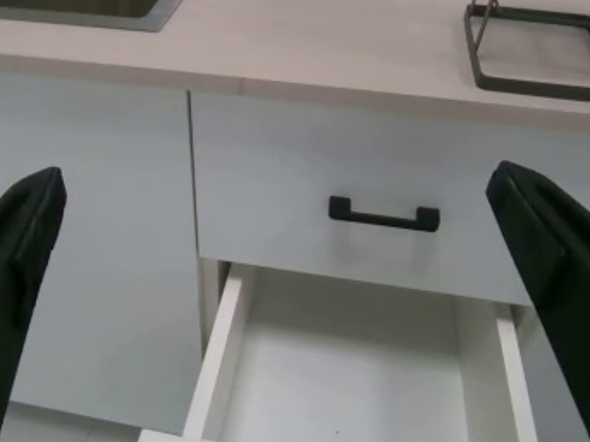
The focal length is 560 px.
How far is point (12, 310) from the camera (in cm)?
10.0
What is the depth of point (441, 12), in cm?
56.9
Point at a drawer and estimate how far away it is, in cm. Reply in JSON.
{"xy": [363, 398], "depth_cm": 70.5}
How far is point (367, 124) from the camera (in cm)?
48.5
